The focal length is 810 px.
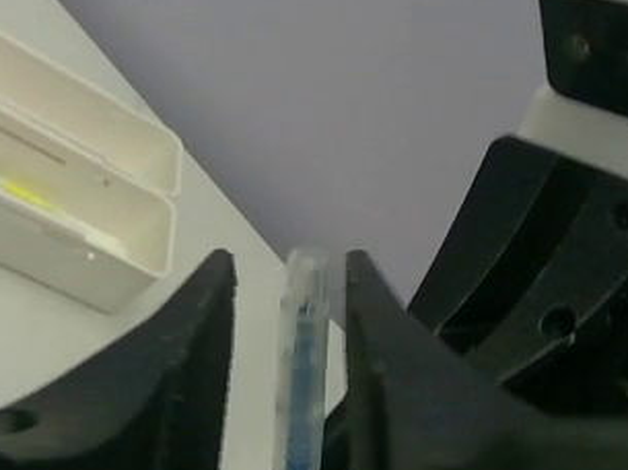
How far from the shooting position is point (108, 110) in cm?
71.8

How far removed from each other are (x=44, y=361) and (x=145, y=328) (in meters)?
0.483

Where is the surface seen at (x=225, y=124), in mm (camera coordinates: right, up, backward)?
(-99, 124, -893)

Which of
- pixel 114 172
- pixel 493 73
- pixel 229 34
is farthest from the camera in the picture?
pixel 229 34

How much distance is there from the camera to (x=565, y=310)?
19.8 cm

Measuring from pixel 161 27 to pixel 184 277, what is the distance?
336 mm

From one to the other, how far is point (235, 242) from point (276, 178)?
4.11 inches

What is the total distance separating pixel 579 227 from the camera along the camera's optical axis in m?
0.207

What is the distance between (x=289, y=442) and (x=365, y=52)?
68.5cm

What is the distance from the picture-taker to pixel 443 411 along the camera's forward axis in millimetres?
80

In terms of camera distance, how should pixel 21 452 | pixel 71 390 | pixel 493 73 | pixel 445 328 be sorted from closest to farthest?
pixel 21 452 → pixel 71 390 → pixel 445 328 → pixel 493 73

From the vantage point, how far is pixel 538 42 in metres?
0.734

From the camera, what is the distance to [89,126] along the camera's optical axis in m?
0.725

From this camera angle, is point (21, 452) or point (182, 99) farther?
point (182, 99)

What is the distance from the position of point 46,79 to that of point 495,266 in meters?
0.574

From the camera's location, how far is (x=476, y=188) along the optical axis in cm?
22.7

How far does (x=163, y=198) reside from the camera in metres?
0.670

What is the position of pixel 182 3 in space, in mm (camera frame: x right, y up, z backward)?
(-148, 261, -889)

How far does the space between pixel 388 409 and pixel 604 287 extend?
0.132 meters

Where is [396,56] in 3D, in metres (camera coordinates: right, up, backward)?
(0.083, 0.179, -0.796)

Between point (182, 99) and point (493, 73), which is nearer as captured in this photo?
point (493, 73)

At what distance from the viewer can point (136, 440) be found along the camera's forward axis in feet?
0.239

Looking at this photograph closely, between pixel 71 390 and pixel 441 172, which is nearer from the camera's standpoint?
pixel 71 390
